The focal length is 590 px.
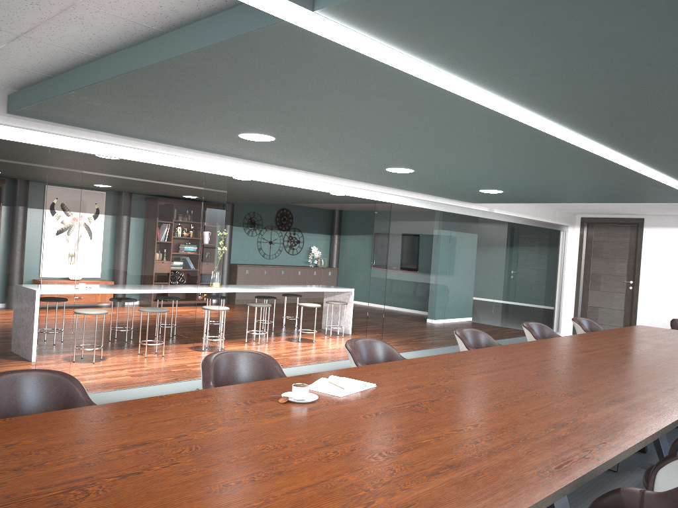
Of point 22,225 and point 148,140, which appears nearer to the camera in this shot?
point 22,225

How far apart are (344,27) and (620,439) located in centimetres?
171

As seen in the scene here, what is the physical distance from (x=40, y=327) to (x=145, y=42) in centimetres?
249

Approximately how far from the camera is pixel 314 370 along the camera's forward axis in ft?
19.9

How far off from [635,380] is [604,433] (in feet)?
4.03

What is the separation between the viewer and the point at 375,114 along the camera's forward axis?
311 cm

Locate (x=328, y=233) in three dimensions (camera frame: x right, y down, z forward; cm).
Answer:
(-27, -49, 1438)

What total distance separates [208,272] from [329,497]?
3867 millimetres

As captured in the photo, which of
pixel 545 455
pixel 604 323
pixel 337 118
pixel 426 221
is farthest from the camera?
pixel 604 323

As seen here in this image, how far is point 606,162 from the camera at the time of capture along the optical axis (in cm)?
406

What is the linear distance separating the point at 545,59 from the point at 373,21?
671mm

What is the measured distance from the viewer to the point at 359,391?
2.51 metres

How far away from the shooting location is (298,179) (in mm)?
5765

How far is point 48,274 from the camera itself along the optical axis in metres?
4.15

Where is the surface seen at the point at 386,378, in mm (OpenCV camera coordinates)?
(228, 597, 2824)

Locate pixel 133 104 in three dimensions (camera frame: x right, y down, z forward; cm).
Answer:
(-114, -83, 326)

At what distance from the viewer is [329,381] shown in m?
2.54

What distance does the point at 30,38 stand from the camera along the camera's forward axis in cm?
272

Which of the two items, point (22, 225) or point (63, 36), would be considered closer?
point (63, 36)

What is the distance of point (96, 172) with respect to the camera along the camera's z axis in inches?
171

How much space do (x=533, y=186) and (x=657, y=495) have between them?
4292mm

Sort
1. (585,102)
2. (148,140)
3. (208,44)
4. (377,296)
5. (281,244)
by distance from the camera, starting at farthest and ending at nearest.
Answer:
1. (281,244)
2. (377,296)
3. (148,140)
4. (585,102)
5. (208,44)

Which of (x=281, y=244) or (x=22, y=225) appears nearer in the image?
(x=22, y=225)
